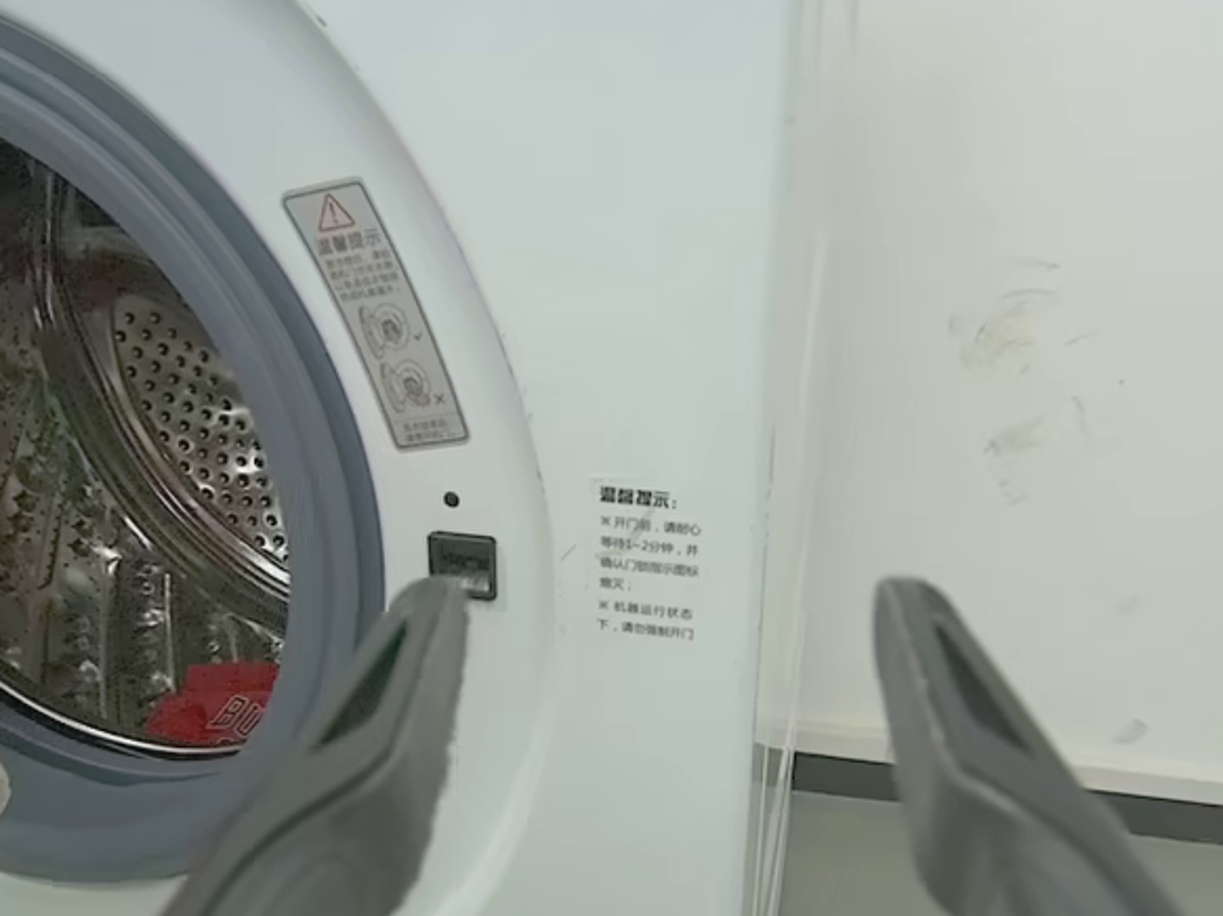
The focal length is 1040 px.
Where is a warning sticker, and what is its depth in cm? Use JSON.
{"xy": [375, 322], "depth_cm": 31.4}
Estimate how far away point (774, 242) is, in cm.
26.4
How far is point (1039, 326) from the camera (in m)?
0.830
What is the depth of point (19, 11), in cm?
29.9
